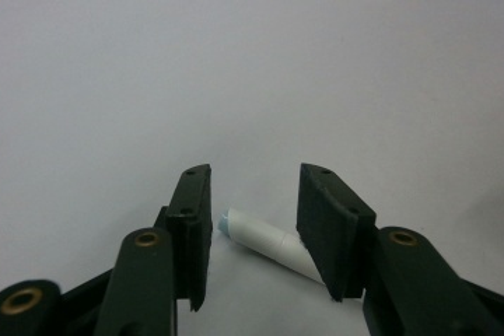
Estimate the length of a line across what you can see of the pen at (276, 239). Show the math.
True size ≈ 1.3 cm
Opposite edges: (268, 257), (282, 229)
Size in pixels = √((282 − 268)² + (257 − 229)²) = 31 px
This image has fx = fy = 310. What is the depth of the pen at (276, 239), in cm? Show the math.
Depth = focal length × true size ÷ size in pixels = 310 × 1.3 ÷ 31 = 13.0 cm
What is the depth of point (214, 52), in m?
0.221
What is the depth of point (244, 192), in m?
0.154
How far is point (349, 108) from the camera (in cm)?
18.6
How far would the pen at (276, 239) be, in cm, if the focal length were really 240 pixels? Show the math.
Depth = focal length × true size ÷ size in pixels = 240 × 1.3 ÷ 31 = 10.1 cm
